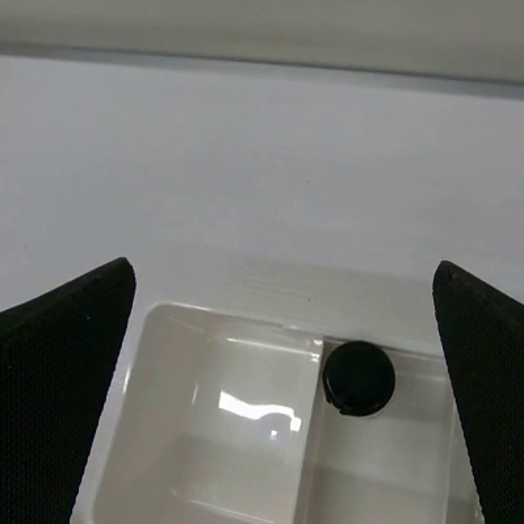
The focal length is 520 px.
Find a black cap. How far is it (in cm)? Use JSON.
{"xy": [359, 373], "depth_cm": 28.7}
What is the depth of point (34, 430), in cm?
9.5
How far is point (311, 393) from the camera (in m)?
0.388
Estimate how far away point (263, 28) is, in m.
0.480
